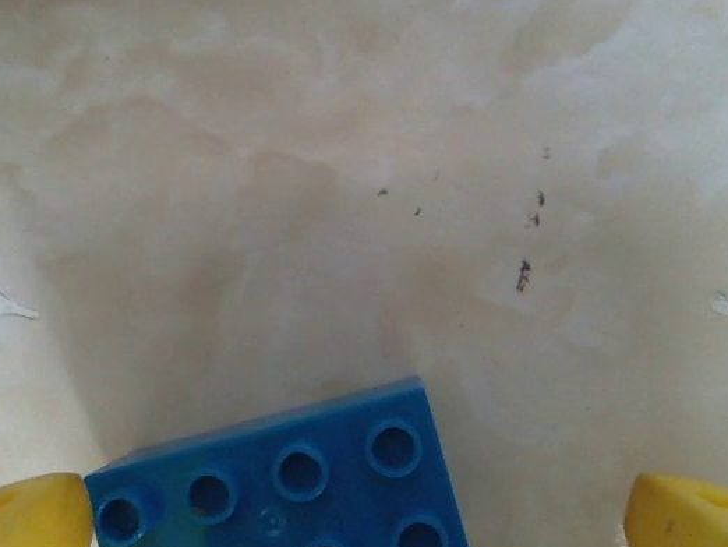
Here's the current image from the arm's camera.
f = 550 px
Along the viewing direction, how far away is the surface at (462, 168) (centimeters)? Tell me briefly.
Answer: 11.4cm.
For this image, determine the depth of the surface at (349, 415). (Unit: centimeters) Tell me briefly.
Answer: 9.2cm, roughly.
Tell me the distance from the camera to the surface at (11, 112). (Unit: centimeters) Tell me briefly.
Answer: I'd estimate 12.0cm.
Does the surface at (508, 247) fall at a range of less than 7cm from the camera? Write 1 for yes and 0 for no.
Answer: 0
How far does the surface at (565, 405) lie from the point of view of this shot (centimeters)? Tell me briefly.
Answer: 11.0cm or so.
